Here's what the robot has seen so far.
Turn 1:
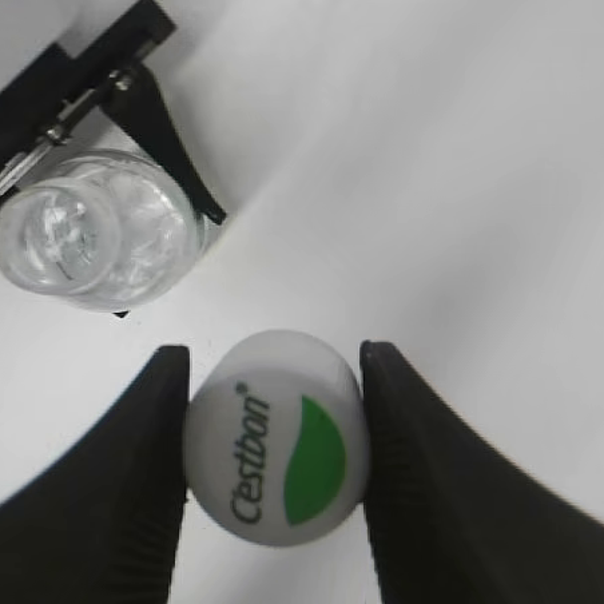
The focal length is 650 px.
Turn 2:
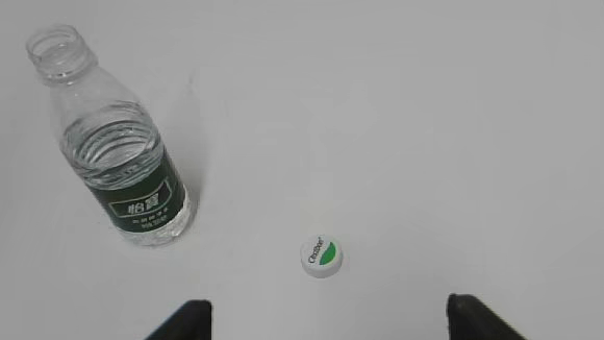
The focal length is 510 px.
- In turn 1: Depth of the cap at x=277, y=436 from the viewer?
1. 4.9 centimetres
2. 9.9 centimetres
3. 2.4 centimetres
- 2
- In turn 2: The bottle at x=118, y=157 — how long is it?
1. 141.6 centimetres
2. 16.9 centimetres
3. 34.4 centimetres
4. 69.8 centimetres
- 2
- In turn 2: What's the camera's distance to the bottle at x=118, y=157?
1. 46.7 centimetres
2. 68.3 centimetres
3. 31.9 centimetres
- 3
